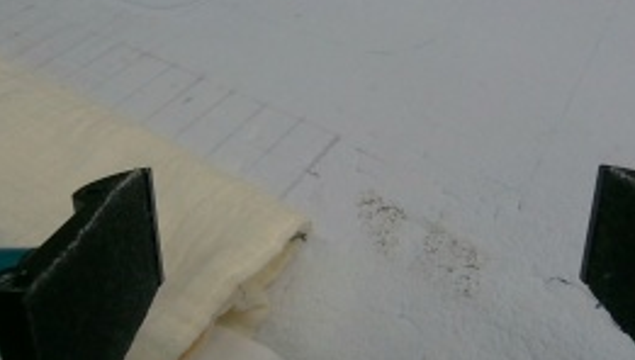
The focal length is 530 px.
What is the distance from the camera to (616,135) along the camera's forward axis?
8.65 inches

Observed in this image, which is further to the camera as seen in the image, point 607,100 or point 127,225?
point 607,100

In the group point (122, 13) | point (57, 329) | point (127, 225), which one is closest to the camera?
point (57, 329)

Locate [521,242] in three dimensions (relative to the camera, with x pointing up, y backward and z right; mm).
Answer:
(-22, -184, 71)

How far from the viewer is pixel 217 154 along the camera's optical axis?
0.217 metres

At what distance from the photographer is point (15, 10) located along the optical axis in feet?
0.999

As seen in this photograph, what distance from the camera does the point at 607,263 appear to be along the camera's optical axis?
0.092m

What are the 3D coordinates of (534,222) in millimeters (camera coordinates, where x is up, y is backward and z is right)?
(-15, -189, 77)

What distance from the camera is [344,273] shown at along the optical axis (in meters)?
0.177

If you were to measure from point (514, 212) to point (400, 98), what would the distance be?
0.076 meters

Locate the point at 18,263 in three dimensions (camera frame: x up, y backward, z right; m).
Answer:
(-0.012, -0.073, -0.042)

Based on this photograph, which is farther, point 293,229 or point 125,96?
point 125,96

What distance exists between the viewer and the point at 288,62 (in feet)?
0.857

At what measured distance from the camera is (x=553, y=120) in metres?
0.227

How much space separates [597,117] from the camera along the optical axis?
22.7cm

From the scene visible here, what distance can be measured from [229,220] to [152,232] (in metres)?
0.067

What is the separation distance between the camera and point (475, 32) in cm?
27.5

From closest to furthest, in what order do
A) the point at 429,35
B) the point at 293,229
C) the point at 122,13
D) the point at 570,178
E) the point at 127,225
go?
1. the point at 127,225
2. the point at 293,229
3. the point at 570,178
4. the point at 429,35
5. the point at 122,13

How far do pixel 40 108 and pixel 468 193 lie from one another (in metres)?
0.171

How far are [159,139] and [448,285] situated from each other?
0.381 feet

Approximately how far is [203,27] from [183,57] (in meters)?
0.028

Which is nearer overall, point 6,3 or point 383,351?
point 383,351

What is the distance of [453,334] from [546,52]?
0.166 metres
